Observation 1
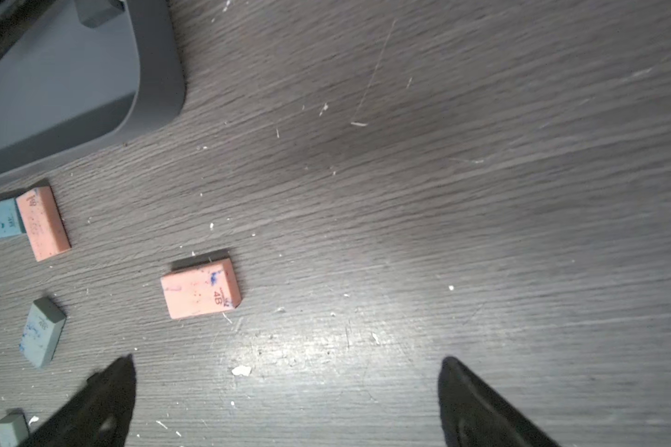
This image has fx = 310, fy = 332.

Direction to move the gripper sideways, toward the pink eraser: left.
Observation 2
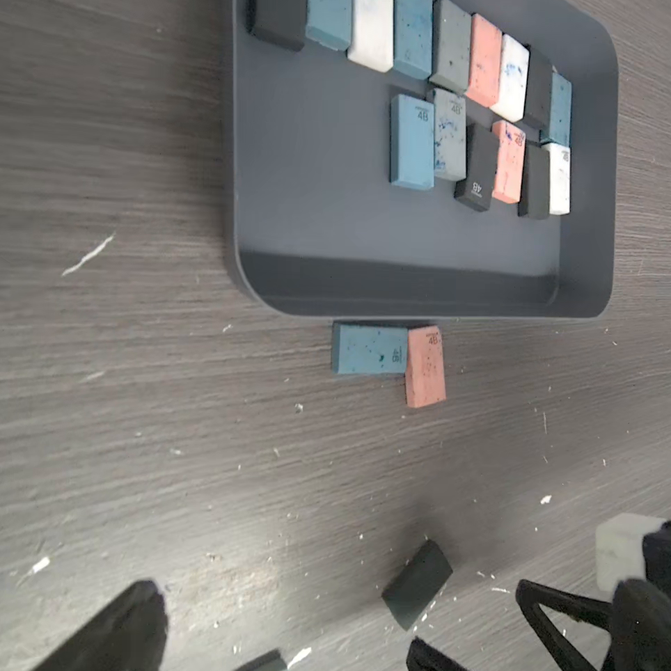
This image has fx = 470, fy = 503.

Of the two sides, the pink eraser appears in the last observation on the right.
